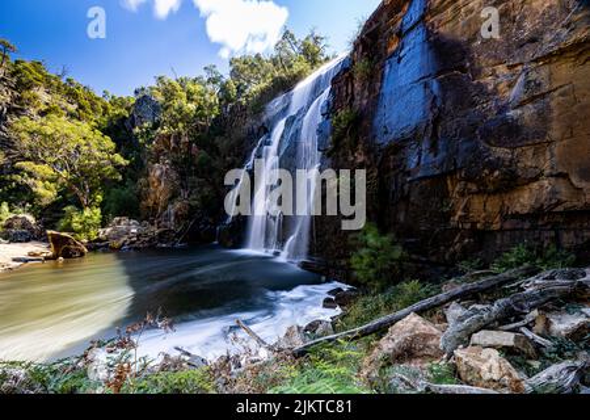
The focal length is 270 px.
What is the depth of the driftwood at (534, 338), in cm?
247.9
